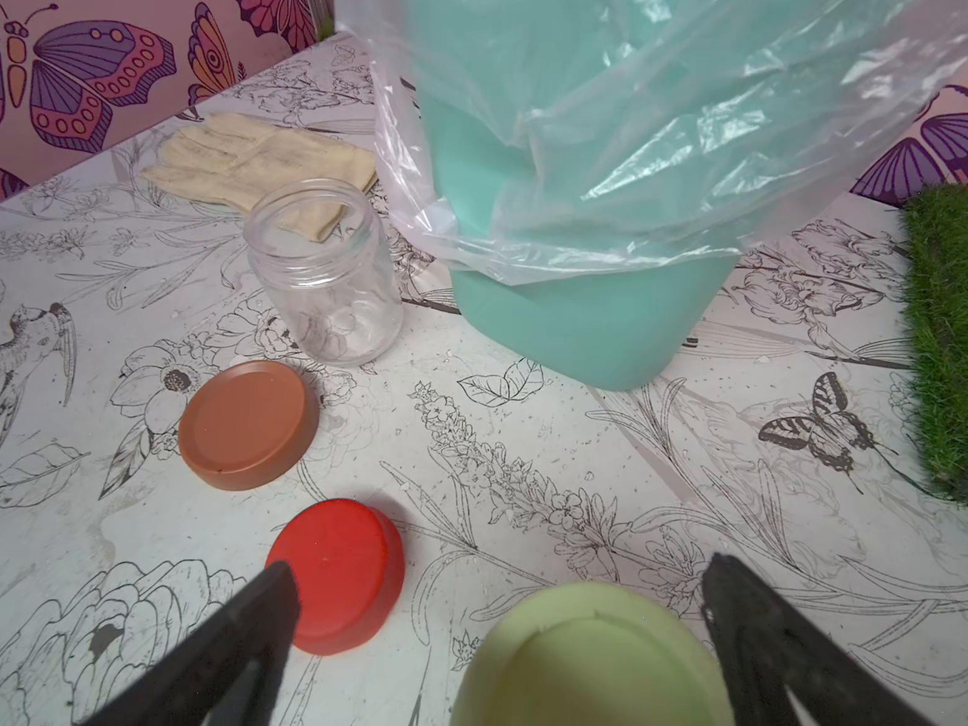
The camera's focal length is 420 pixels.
Input: If this photo were rotated 90 degrees counterclockwise, would the pale green lid seen at 587,658 be below or above the brown lid seen at 248,425?
Output: Above.
Input: If this image were projected onto a thin translucent screen, which side of the pale green lid seen at 587,658 would the red lid seen at 339,573 seem to be on, left or right, to someone standing beside the projector?
Output: Left.
Input: Would the brown lid seen at 248,425 sit on the right once the photo is rotated through 180 degrees?
Output: Yes.
Input: As the wrist camera sees it, which direction, right or left, brings the gripper toward contact with the red lid seen at 339,573?
Output: Left.
